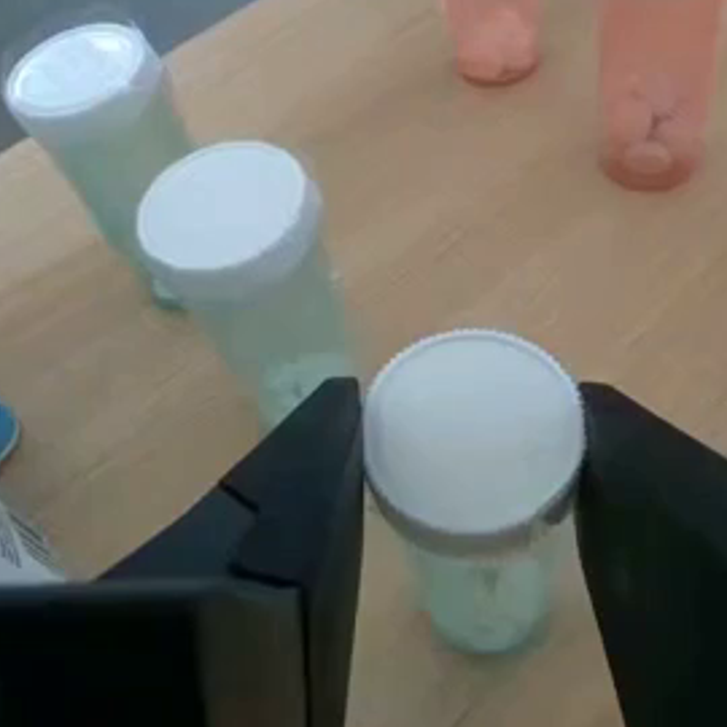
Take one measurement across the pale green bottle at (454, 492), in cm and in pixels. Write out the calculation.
Actual size ≈ 2.2 cm
Opposite edges: (371, 497), (573, 486)
Apparent size = √((573 - 371)² + (497 - 486)²) = 202 px
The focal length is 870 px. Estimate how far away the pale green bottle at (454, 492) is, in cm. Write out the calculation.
Distance = focal length × actual size / apparent size = 870 × 2.2 / 202 = 9.5 cm
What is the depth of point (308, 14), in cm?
25.9
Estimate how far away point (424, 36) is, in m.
0.243
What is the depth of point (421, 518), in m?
0.093
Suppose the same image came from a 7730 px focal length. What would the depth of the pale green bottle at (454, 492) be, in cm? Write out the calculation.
Distance = focal length × actual size / apparent size = 7730 × 2.2 / 202 = 84.2 cm
